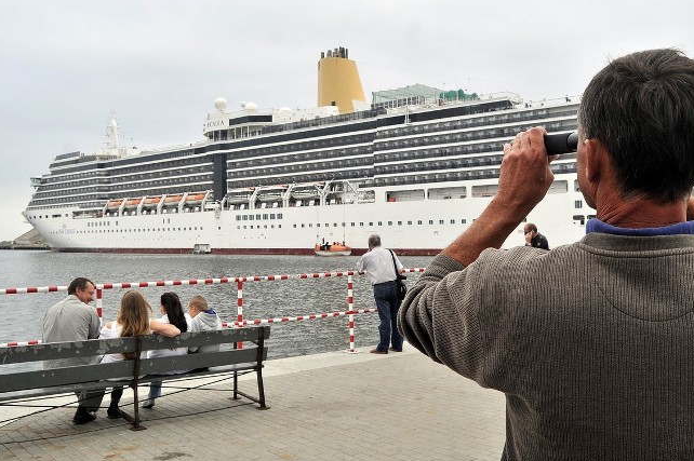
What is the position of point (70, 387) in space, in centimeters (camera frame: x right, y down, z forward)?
(-218, 124, 586)

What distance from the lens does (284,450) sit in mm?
5317

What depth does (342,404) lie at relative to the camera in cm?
672

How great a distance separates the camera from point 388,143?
55530mm

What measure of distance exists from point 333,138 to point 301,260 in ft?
40.4

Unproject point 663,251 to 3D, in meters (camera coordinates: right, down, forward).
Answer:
(0.54, 0.04, 1.20)

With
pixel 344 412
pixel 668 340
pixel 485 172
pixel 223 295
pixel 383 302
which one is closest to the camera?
pixel 668 340

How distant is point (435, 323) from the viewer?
1.37 meters

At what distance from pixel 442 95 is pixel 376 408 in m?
51.7

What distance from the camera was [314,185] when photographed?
60556mm

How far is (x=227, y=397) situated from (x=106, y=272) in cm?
3908

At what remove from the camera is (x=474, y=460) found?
4.95 metres

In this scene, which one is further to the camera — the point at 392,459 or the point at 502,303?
the point at 392,459

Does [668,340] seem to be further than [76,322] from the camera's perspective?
No

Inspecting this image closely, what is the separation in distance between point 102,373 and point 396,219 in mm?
47963

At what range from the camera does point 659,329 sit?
1.17 metres

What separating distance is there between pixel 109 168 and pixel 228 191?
19.2 metres

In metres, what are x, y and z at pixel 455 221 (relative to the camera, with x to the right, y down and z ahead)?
(7.55, -0.60, 49.75)

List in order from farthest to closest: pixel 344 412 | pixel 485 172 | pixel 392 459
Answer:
pixel 485 172
pixel 344 412
pixel 392 459

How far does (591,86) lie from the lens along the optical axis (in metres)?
1.34

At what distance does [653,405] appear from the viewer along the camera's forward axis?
121cm

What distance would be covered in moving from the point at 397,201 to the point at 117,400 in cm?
4794

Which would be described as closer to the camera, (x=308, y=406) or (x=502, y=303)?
(x=502, y=303)
